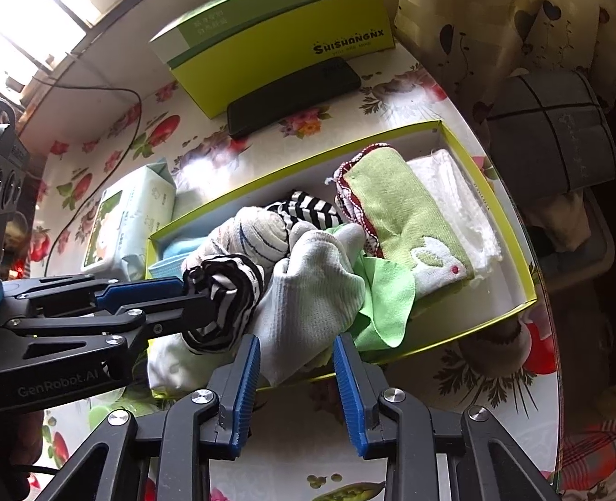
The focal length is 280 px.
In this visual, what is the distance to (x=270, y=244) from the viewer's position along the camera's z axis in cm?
17.4

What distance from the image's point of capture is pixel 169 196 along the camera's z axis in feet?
0.94

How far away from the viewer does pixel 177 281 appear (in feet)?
0.53

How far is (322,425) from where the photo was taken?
170 mm

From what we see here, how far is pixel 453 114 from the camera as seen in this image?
223mm

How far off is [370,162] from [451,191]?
0.198ft

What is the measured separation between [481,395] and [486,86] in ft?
1.22

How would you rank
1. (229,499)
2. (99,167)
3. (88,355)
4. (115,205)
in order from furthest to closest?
(99,167), (115,205), (229,499), (88,355)

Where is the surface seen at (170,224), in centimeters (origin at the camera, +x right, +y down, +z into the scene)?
(-12.7, -2.6, 23.9)

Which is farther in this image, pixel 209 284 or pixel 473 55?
pixel 473 55

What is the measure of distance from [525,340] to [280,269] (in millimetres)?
172

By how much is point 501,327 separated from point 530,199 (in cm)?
37.3

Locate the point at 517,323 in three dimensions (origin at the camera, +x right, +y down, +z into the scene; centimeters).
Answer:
(14.6, 4.7, 15.2)

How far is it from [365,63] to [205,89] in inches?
7.97

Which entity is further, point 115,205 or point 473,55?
point 473,55

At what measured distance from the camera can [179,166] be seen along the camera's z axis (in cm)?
32.5

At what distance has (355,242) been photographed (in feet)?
0.55

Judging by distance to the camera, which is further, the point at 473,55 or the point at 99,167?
the point at 99,167

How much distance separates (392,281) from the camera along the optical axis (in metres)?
0.15

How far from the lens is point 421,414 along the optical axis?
0.07 meters

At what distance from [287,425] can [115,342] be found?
145 mm

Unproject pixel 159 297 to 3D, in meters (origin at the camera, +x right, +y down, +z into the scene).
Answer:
(-0.090, 0.028, 0.155)

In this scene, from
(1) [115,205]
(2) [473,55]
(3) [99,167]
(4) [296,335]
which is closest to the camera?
(4) [296,335]
